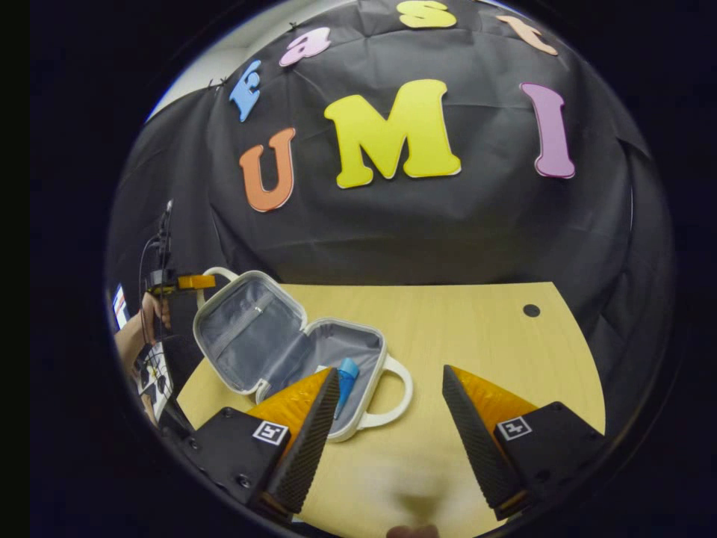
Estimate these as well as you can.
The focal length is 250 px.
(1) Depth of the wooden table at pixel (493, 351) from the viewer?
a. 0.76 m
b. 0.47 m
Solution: b
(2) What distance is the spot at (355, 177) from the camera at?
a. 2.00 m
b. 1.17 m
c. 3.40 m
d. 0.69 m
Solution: d
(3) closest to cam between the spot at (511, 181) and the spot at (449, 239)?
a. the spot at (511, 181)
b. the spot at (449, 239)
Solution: a
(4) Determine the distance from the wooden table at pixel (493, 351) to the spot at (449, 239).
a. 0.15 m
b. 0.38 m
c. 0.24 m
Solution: b
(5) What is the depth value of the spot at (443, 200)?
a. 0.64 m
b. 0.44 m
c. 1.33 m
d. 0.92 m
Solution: a
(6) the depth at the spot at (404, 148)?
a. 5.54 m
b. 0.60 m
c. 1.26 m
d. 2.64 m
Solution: b
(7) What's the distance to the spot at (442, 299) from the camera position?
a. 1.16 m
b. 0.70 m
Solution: b
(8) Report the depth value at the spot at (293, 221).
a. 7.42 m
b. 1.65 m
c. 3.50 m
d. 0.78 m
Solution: d
